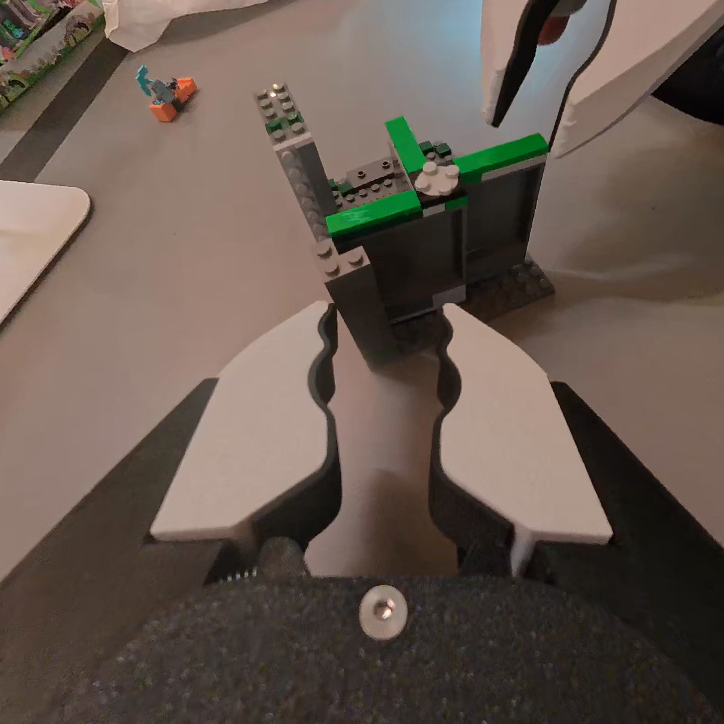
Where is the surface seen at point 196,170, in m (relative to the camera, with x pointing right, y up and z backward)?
(-0.116, 0.139, -0.286)

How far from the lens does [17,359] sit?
24.2 cm

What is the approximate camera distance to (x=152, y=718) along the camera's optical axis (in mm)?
45

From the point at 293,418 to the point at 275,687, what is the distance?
0.044m

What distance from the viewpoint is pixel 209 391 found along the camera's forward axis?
9.1 centimetres

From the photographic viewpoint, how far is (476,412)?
84 mm

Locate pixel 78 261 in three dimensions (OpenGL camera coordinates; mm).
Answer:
(-180, 67, -268)

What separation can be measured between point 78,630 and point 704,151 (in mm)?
305

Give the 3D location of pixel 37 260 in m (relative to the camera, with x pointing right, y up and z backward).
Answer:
(-0.207, 0.068, -0.271)

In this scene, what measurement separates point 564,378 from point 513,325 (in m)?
0.033

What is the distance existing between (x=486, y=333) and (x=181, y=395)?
16.1 cm

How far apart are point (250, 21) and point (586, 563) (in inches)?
19.45

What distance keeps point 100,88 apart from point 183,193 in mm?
200

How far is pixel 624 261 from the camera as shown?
7.23 inches

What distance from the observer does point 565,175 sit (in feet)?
0.700

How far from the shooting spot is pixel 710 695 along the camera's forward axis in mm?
46

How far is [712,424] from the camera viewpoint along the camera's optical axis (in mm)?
148

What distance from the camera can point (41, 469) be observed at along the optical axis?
0.207m
